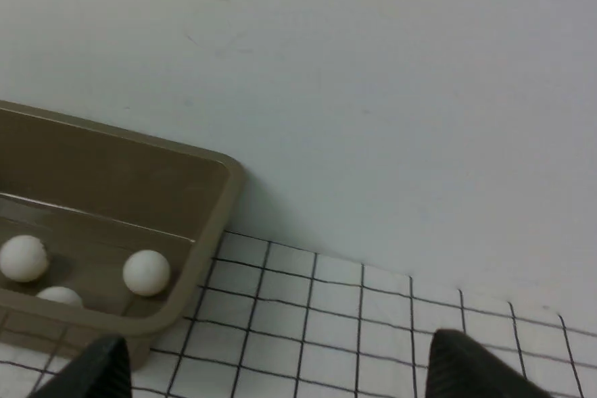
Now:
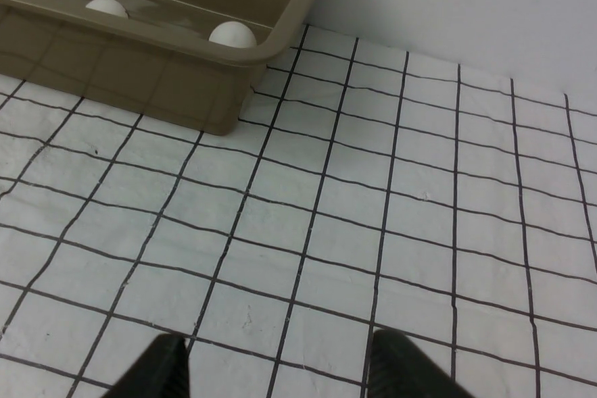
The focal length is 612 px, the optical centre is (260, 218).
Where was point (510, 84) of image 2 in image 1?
[409, 283]
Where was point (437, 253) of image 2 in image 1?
out of view
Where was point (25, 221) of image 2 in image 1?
out of view
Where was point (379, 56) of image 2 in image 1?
[289, 261]
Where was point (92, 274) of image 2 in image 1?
out of view
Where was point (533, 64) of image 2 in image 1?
[428, 265]
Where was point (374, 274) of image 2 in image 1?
out of view
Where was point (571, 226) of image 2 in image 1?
out of view
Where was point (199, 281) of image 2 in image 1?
out of view
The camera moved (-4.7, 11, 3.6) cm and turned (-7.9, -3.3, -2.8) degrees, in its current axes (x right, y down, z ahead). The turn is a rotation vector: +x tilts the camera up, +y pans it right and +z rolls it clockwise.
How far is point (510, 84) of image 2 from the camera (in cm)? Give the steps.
Same point in image 1: (409, 283)
Lens distortion: small
Corrected for the turn = (409, 283) rotated by (7.9, 3.3, 2.8) degrees = (445, 207)
Shift in y = 207 − 84 = 123 px
Pixels from centre = 207 − 218 = -11 px
Depth = (focal length × move down − pixels from centre × move ahead) ÷ shift = (612 × 11 − (-11) × 3.6) ÷ 123 = (6732 − (-39.6)) ÷ 123 = 6771.6 ÷ 123 = 55.1 cm
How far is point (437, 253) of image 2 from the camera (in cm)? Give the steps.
Same point in image 1: out of view, so can't triangulate
Depth by eye ≈ 39.9 cm
